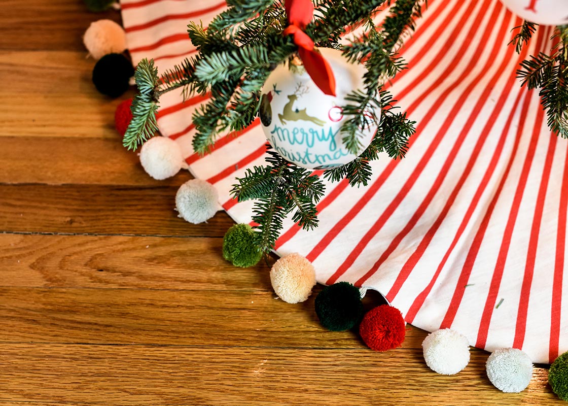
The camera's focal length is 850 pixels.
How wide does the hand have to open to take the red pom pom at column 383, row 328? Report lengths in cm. approximately 4.6 centimeters
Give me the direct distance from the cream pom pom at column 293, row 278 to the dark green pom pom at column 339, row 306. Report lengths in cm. approximately 5.6 centimeters
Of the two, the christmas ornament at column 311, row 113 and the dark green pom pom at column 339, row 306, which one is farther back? the dark green pom pom
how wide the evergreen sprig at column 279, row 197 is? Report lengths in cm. approximately 8.0 centimeters
